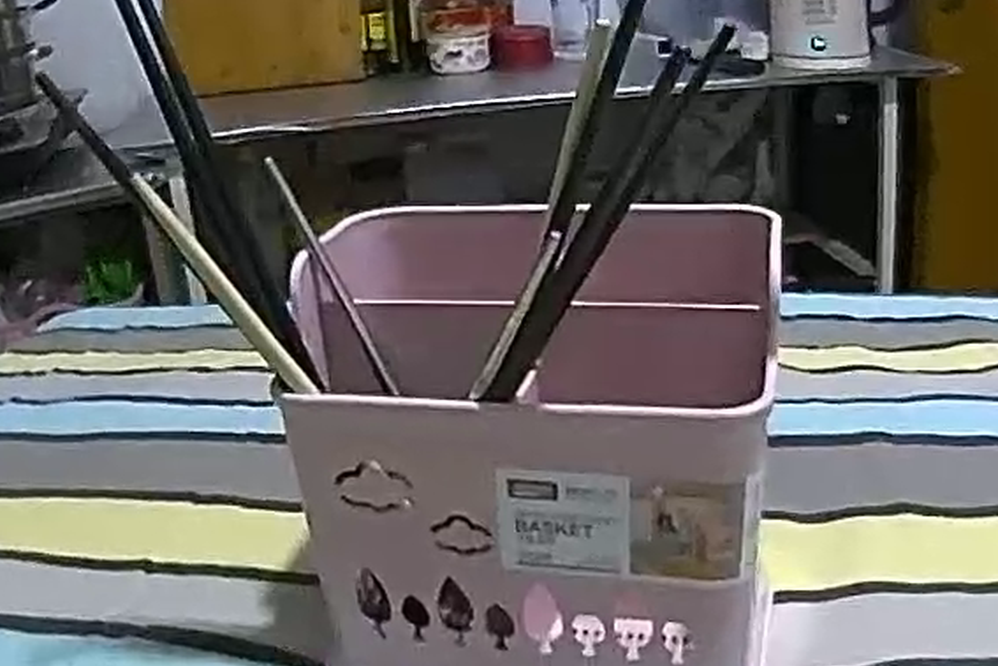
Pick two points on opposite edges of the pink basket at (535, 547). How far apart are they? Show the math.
True size ≈ 13.7 cm
Edge pixels: (290, 452), (760, 470)
Apparent size = √((760 − 290)² + (470 − 452)²) = 470 px
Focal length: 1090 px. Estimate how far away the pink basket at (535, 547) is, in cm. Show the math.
Distance from the camera = focal length × true size / apparent size = 1090 × 13.7 / 470 = 31.8 cm
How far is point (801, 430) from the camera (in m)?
0.477
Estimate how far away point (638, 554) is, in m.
0.306
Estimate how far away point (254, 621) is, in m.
0.396
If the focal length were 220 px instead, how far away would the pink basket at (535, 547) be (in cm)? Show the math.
Distance from the camera = focal length × true size / apparent size = 220 × 13.7 / 470 = 6.4 cm
